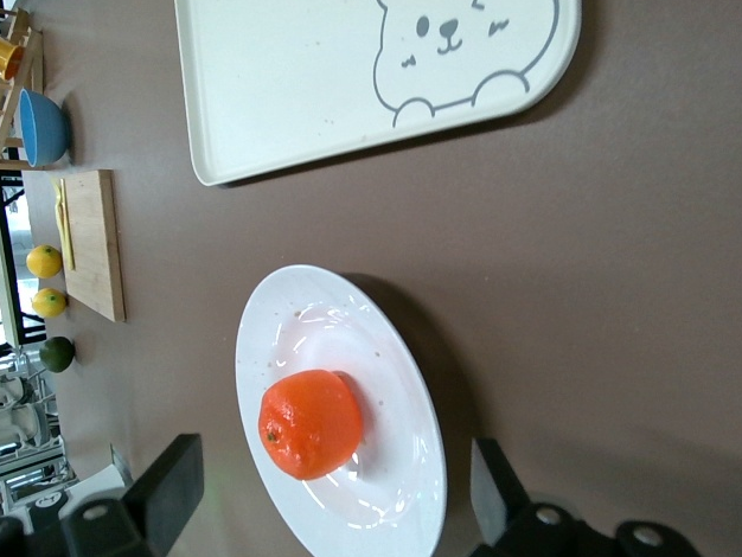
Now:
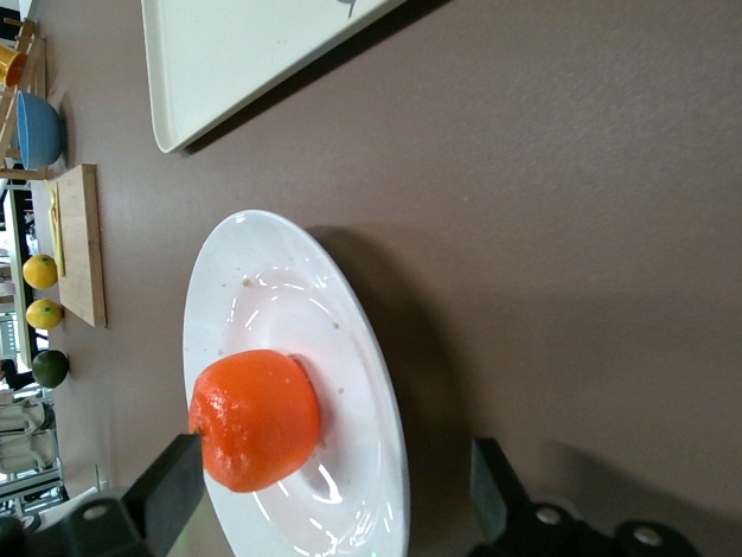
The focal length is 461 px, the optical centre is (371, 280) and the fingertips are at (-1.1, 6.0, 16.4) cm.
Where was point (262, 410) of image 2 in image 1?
[323, 419]
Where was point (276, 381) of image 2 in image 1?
[332, 396]
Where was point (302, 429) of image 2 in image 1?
[351, 431]
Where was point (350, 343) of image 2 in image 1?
[391, 369]
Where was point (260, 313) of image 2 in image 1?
[307, 338]
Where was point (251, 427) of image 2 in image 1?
[315, 432]
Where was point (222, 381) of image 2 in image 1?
[290, 397]
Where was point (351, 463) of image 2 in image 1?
[389, 457]
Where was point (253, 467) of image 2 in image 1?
[316, 461]
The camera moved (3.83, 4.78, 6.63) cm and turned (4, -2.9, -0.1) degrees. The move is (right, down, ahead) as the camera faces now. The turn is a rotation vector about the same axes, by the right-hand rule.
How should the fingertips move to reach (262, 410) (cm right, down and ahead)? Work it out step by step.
Same point in image 1: (323, 419)
Lens distortion: small
Without the rotation = (323, 419) rotated by (-4, 2.9, 0.1) degrees = (345, 454)
Shift in x = 345 - 262 = 83 px
Pixels from centre = 345 - 371 = -26 px
Depth = (focal length · move right - pixels from centre · move ahead) / shift = (461 · 3.83 - (-26) · 6.63) / 83 = (1765.63 - (-172.38)) / 83 = 1938.01 / 83 = 23.3 cm
Right of the camera = (x - centre x) · depth / focal length = (262 - 371) · 23.3 / 461 = -5.5 cm
Down from the camera = (y - centre y) · depth / focal length = (410 - 280) · 23.3 / 461 = 6.6 cm
Offset = (right, down, depth) - fingertips = (-5.5, 6.6, 23.3) - (-1.1, 6.0, 16.4) = (-4.4, 0.6, 6.9) cm
Would closing now pinch that exact spot? no
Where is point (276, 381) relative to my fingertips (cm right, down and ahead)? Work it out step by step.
Same point in image 1: (332, 396)
Lens distortion: small
Without the rotation = (332, 396) rotated by (-4, 2.9, 0.1) degrees = (355, 430)
Shift in x = 355 - 276 = 79 px
Pixels from centre = 355 - 371 = -16 px
Depth = (focal length · move right - pixels from centre · move ahead) / shift = (461 · 3.83 - (-16) · 6.63) / 79 = (1765.63 - (-106.08)) / 79 = 1871.71 / 79 = 23.7 cm
Right of the camera = (x - centre x) · depth / focal length = (276 - 371) · 23.7 / 461 = -4.9 cm
Down from the camera = (y - centre y) · depth / focal length = (381 - 280) · 23.7 / 461 = 5.2 cm
Offset = (right, down, depth) - fingertips = (-4.9, 5.2, 23.7) - (-1.1, 6.0, 16.4) = (-3.8, -0.8, 7.3) cm
Would closing now pinch that exact spot? no
